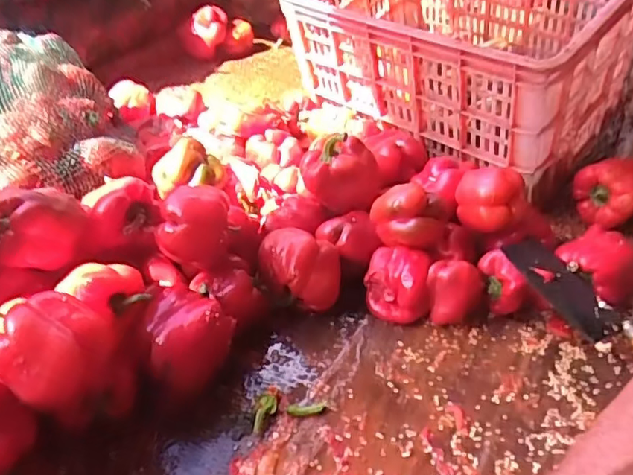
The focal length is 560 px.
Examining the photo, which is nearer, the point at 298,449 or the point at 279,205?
the point at 298,449

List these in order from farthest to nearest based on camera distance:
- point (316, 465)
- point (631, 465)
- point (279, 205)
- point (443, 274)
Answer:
1. point (279, 205)
2. point (443, 274)
3. point (316, 465)
4. point (631, 465)

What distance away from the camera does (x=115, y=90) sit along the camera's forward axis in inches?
45.73

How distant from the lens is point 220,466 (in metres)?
0.583

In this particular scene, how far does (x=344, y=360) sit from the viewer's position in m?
0.690

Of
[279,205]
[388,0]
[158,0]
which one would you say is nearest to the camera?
[279,205]

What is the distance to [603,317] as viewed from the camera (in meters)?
0.662

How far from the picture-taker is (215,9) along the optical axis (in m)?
1.301

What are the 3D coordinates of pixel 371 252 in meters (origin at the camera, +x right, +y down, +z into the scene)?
(0.074, 0.020, 0.751)

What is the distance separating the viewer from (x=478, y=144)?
87.1 centimetres

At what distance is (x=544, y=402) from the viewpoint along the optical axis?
0.632m

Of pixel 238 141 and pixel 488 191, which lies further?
pixel 238 141

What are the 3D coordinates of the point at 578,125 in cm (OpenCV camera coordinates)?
(41.6, -17.8, 89.5)

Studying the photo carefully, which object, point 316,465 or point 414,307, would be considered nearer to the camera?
point 316,465

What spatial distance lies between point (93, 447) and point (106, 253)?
0.208 metres

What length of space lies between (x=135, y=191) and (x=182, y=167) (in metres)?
0.104

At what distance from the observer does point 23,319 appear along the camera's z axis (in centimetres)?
49.8

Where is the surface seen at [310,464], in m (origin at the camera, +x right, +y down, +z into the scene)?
(-0.006, 0.234, 0.581)

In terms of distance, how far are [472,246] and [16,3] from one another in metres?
0.930

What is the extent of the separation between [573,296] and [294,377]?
1.141 feet

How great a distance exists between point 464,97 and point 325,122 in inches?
12.24

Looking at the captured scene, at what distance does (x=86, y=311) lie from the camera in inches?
21.03

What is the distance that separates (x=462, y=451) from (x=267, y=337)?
10.66 inches
